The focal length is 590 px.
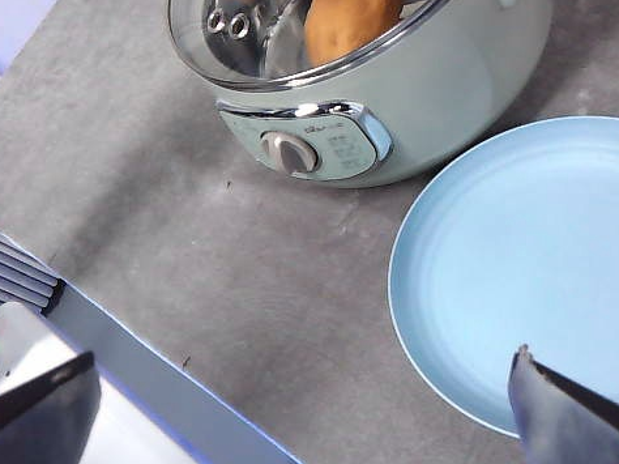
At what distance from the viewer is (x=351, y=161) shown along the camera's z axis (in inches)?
14.98

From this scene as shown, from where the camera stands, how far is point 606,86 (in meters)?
0.40

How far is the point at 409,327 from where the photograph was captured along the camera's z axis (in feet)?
1.22

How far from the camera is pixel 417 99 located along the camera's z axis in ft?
1.16

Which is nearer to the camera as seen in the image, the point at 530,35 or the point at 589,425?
the point at 589,425

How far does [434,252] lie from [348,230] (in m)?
0.07

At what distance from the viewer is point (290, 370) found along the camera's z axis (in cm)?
41.4

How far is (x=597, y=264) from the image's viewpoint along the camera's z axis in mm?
347

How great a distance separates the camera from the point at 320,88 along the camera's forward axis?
339 mm

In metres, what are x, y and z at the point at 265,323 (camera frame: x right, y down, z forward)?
(-0.033, 0.069, 0.441)

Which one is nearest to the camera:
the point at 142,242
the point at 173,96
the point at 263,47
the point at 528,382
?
the point at 528,382

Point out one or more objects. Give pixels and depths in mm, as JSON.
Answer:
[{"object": "steamer", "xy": [455, 86], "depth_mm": 356}, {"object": "plate", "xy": [571, 256], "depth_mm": 356}, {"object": "potato", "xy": [354, 5], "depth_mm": 392}]

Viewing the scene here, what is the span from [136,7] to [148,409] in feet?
1.61

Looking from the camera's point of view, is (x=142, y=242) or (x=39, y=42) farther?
(x=39, y=42)

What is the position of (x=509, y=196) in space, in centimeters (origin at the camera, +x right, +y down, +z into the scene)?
(13.2, -2.3, 39.1)

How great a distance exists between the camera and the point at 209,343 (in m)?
0.46

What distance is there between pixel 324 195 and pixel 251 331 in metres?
0.12

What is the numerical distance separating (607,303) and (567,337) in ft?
0.10
